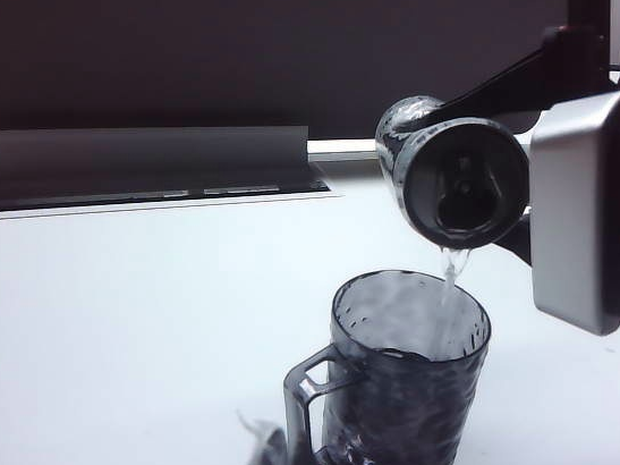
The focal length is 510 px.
- Which is the closer of the two, the spot at <467, 324> or the metal can seen at <455, 180>?
- the metal can seen at <455, 180>
- From the camera, how far is the cup seen at <407, 392> (centimetres)? Round it.
- about 22 cm
- Which of the spot at <453, 186> and the spot at <338, 128> is at the greater distance from the camera?
- the spot at <338, 128>
- The spot at <189, 127> vs the spot at <563, 113>: how much deeper into the scene is the first (centimetres)? Round it.
- about 47 cm
